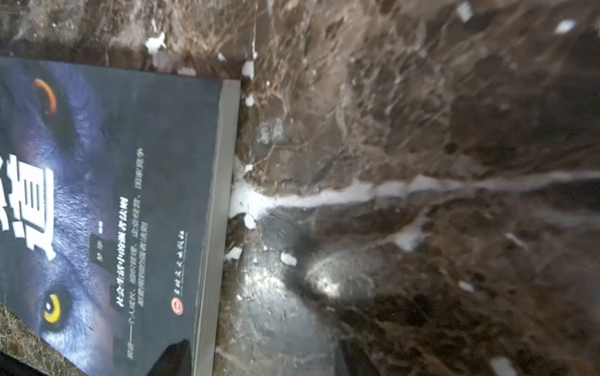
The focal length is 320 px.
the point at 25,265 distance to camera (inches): 7
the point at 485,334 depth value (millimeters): 99
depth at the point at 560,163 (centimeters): 9
